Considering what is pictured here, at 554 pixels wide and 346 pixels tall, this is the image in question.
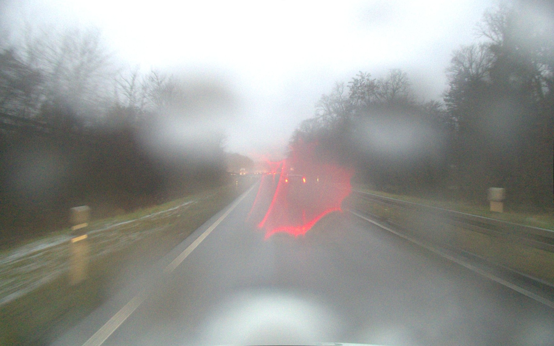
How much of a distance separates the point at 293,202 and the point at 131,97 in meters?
12.7

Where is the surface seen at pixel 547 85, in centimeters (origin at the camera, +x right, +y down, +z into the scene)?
(1052, -320, 1844)

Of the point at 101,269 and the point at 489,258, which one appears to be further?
the point at 489,258

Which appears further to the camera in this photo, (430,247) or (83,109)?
(83,109)

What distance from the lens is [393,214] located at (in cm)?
1646

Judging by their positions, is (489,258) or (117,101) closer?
(489,258)

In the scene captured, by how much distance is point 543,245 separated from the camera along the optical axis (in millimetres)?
7059

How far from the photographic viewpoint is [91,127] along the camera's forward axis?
2144 cm

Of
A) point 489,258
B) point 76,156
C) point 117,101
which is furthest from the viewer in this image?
point 117,101

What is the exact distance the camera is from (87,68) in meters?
21.0

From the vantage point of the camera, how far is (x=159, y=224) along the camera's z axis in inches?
528

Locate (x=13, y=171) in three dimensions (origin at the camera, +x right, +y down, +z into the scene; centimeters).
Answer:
(-952, 4, 1657)

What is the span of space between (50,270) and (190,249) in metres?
2.75

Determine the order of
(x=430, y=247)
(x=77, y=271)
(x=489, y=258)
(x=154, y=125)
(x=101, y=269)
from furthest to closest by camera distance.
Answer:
(x=154, y=125) > (x=430, y=247) > (x=489, y=258) > (x=101, y=269) > (x=77, y=271)

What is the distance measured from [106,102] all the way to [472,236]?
20552 millimetres

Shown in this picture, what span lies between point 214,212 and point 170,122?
820 inches

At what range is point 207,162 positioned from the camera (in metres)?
53.5

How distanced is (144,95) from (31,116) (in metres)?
13.6

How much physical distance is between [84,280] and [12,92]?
1209 centimetres

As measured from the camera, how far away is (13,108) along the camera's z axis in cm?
1612

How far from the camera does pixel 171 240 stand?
10408 mm

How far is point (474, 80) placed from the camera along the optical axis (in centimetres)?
3009

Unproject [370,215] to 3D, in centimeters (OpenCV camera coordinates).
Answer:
(338, 165, 1771)
